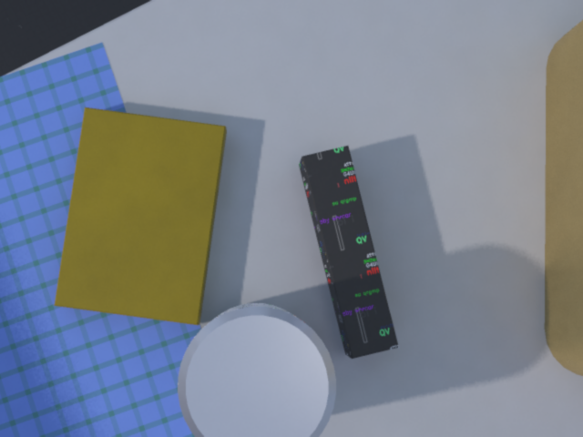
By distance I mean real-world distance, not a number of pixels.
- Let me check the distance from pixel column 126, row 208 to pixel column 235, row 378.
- Roughly 142 mm
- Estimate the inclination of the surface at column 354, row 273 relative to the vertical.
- Roughly 90 degrees
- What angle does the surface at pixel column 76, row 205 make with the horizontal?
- Roughly 1 degree
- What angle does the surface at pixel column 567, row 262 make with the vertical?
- Roughly 0 degrees
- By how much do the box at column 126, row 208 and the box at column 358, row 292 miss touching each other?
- Roughly 46 mm
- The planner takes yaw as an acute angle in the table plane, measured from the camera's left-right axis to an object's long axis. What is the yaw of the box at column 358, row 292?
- Roughly 76 degrees
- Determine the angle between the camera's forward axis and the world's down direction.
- Roughly 5 degrees
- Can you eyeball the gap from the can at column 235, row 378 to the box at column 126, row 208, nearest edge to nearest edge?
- Roughly 4 mm
